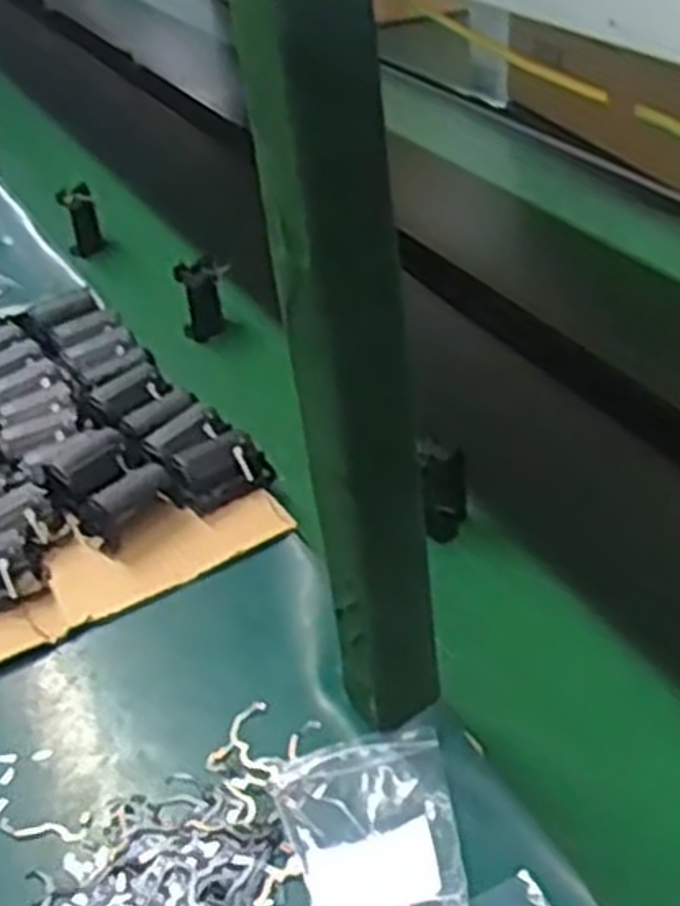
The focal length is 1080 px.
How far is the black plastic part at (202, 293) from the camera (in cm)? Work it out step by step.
Endpoints: (197, 257), (213, 338)
True size ~ 8.0 cm
Apparent size = sqrt((213 - 197)**2 + (338 - 257)**2) = 83 px
Distance = focal length * true size / apparent size = 1080 * 8.0 / 83 = 104.1 cm
